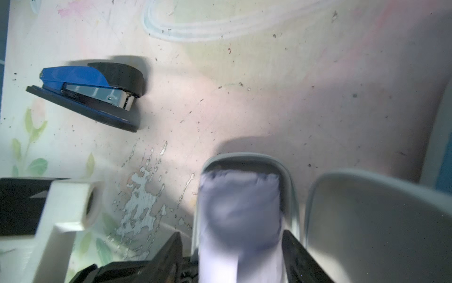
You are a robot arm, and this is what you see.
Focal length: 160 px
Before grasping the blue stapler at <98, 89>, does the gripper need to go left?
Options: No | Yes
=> Yes
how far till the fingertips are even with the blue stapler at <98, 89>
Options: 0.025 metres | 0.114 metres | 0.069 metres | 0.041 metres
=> 0.114 metres
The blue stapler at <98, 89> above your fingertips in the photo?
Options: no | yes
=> yes
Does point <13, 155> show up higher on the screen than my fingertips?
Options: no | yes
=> yes
